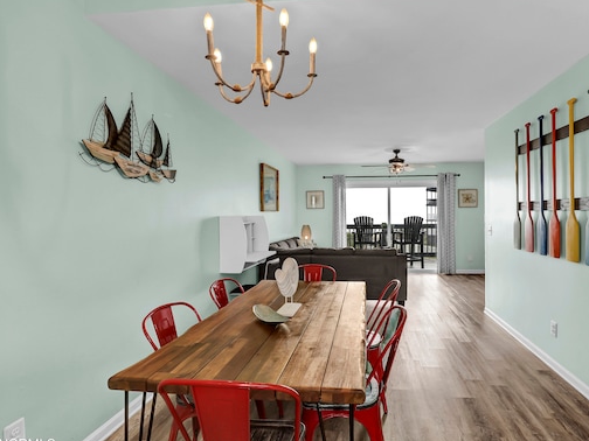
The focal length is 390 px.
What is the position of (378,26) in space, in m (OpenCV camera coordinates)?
(0.49, -1.14, 2.24)

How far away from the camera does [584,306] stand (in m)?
2.61

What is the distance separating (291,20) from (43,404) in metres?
2.34

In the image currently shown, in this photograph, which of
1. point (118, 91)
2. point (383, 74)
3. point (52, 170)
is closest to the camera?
point (52, 170)

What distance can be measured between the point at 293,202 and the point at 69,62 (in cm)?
643

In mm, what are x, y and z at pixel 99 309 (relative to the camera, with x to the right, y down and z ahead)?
(-1106, 511, 2334)

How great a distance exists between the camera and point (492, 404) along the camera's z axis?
2.50 m

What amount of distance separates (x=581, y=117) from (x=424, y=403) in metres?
2.31

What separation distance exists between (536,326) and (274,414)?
8.14 ft

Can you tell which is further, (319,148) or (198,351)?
(319,148)

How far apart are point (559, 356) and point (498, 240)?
1.62 meters

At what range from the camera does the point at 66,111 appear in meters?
2.10

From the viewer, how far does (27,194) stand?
1.89m

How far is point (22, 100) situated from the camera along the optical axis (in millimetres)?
1860

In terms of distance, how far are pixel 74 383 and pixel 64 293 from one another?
1.58 feet

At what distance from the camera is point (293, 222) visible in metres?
8.43

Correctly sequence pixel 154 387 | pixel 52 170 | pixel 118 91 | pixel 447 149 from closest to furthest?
1. pixel 154 387
2. pixel 52 170
3. pixel 118 91
4. pixel 447 149

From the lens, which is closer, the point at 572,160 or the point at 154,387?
the point at 154,387

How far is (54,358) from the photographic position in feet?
6.64

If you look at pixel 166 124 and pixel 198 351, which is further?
pixel 166 124

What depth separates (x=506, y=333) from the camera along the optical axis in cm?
394

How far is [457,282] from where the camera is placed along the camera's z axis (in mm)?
6877

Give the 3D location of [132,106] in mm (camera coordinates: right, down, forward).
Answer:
(-1052, -749, 2645)
